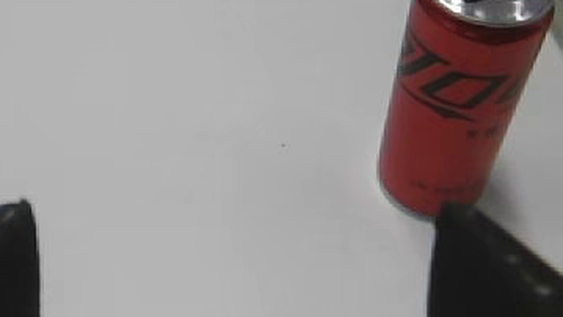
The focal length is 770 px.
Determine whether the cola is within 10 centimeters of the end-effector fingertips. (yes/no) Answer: No
